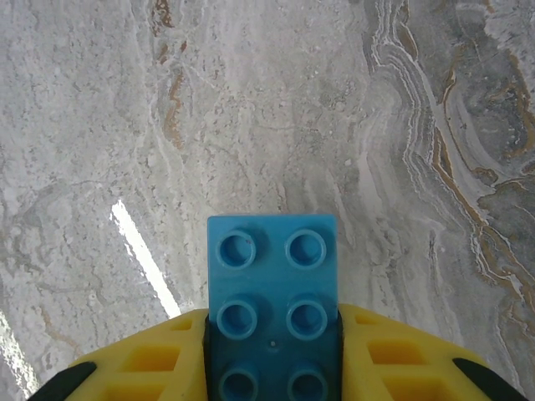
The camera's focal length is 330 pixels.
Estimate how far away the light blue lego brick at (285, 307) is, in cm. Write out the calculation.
Physical span ≈ 3.1 cm
Opposite edges: (209, 307), (337, 307)
Apparent span = 337 - 209 = 128 px
Distance = focal length * physical span / apparent span = 330 * 3.1 / 128 = 8.0 cm
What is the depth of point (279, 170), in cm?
14.0
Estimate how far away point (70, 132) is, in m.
0.147
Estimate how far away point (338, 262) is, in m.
0.138
